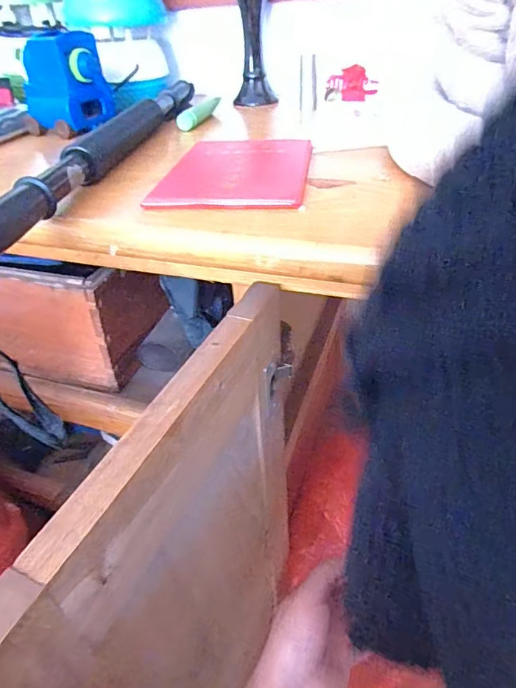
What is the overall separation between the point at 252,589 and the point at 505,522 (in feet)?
1.114

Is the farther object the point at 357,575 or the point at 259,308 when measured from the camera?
the point at 259,308

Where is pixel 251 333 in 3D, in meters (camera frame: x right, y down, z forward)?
(-0.005, -0.008, 0.333)

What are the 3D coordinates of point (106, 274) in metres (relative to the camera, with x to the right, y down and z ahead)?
(-0.167, -0.077, 0.498)

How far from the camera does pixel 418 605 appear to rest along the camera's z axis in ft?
0.791

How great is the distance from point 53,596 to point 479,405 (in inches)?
8.39

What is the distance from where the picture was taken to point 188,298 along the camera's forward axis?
1.775 feet

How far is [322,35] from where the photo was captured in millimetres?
625

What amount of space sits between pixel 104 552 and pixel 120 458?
4.5 cm

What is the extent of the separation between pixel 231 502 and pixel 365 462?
187 millimetres

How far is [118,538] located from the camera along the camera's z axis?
0.228m

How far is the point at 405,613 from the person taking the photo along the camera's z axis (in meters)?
0.243

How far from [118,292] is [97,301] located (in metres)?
0.039

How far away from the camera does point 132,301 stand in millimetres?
564

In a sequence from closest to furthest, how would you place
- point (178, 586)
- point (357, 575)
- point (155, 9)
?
point (357, 575), point (178, 586), point (155, 9)

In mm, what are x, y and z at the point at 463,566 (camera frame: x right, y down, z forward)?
(107, 116, 236)

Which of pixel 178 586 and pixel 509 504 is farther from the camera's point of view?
pixel 178 586

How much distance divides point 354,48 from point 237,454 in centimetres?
58.5

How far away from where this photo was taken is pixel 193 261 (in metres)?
0.344

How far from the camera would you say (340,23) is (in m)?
0.620

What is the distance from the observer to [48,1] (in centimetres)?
61.8

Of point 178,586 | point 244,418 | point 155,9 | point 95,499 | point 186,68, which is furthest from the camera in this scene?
point 186,68

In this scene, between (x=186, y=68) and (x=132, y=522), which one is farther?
(x=186, y=68)
